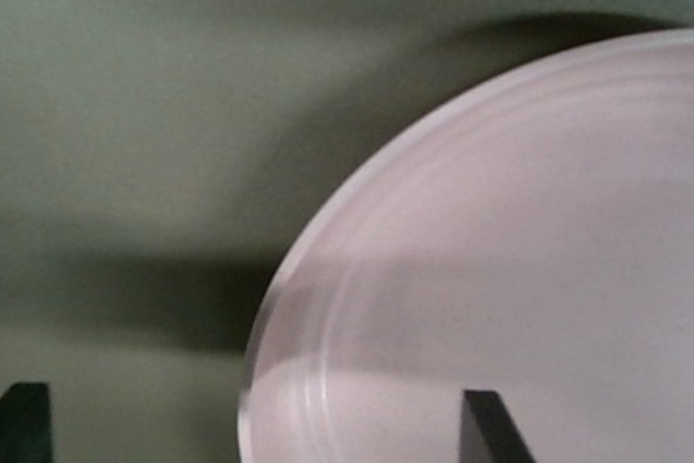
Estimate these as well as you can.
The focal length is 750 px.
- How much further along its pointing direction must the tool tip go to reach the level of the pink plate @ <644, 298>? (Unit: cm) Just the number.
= 3.0
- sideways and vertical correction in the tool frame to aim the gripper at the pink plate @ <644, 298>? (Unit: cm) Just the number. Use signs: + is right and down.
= 9.9, -2.2
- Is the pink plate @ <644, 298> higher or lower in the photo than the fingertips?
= higher
